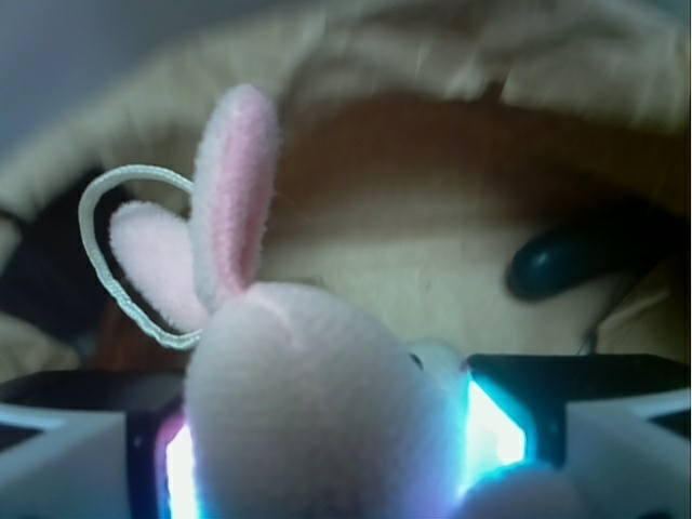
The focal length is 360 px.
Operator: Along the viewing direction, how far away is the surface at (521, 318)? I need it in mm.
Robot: About 143 millimetres.
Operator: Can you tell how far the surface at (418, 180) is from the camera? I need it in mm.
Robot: About 146 millimetres.
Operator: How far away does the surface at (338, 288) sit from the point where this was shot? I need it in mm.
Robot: About 156 millimetres.
